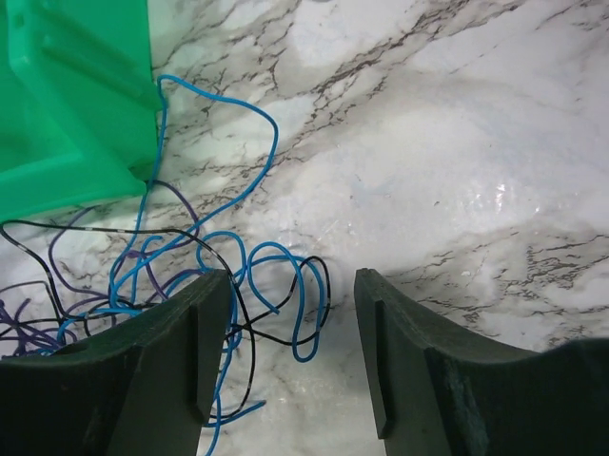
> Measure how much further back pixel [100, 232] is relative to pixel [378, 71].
About 0.046 m.
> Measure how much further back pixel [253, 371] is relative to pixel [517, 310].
About 0.034 m.
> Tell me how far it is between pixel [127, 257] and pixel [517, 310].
I'd say 0.195 m.
